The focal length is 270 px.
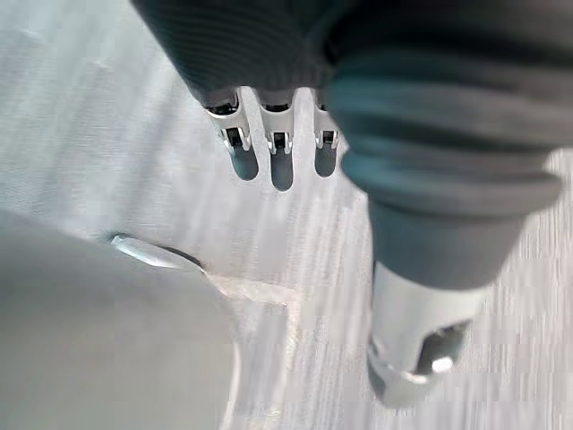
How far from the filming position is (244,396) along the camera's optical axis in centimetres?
54.9

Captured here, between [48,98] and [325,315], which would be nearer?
[48,98]

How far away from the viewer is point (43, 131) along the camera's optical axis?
0.46 metres

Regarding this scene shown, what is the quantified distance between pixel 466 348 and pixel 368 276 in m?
0.56

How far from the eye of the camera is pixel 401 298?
0.224 ft

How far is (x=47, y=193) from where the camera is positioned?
449 millimetres

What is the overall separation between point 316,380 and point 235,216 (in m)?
0.43

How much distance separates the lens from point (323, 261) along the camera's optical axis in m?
0.68

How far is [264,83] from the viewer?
0.07m

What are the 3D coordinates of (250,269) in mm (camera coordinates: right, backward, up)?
(-97, -583, -100)

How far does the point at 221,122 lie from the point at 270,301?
523 millimetres

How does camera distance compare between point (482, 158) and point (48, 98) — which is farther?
point (48, 98)

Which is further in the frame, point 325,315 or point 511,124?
point 325,315

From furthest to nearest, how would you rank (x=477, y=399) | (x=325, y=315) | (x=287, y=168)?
(x=477, y=399), (x=325, y=315), (x=287, y=168)

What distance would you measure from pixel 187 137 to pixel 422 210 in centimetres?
58.0

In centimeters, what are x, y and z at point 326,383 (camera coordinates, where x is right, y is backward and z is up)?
(7.5, -65.6, -39.0)

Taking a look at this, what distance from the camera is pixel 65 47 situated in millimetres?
480

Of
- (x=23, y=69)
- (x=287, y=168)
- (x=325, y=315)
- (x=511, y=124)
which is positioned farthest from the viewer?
(x=325, y=315)

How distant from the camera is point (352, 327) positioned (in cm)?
71.0

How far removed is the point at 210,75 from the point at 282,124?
0.10 meters

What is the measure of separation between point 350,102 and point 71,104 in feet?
2.02

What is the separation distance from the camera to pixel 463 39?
4.3 cm

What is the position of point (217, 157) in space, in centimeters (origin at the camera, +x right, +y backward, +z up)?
(-16.5, -57.3, 13.8)
